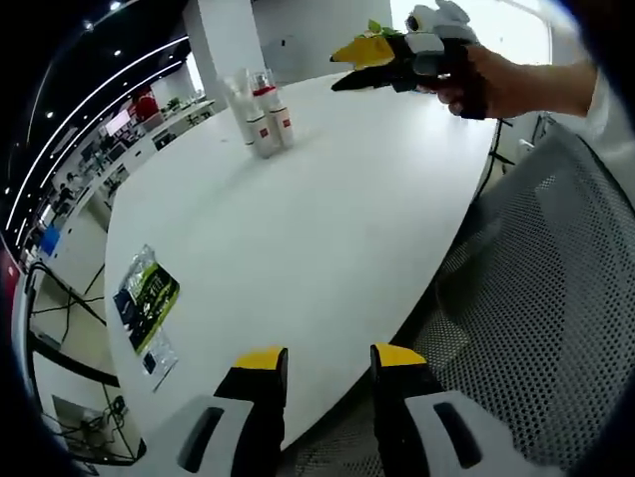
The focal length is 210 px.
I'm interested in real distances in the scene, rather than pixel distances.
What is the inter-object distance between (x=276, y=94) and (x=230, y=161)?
16.8 cm

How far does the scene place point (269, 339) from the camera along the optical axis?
0.532ft

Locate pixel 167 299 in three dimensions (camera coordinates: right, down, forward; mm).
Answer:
(-186, 71, 203)

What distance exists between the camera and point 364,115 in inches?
17.88

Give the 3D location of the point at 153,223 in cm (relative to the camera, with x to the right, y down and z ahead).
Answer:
(-32.2, -3.5, 32.1)

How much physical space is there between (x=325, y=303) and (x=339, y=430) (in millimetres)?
109

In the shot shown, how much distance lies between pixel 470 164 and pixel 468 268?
22.5cm

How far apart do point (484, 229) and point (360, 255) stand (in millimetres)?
146

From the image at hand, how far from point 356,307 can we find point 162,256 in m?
0.283

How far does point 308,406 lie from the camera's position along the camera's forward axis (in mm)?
122

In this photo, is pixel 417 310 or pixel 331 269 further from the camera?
pixel 331 269

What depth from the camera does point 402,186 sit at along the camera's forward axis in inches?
10.11

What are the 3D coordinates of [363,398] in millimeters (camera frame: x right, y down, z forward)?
(34, 119, 122)

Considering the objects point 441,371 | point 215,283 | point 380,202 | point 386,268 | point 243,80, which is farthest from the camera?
point 243,80

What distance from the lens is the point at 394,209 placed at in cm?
23.2

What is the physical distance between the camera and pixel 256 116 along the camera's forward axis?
303mm

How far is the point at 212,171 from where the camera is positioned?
1.273ft

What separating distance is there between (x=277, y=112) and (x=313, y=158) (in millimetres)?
110

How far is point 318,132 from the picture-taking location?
1.340ft

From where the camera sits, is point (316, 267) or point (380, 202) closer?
point (316, 267)

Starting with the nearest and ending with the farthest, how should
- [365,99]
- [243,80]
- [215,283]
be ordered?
1. [215,283]
2. [243,80]
3. [365,99]

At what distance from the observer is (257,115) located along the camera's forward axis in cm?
30.3
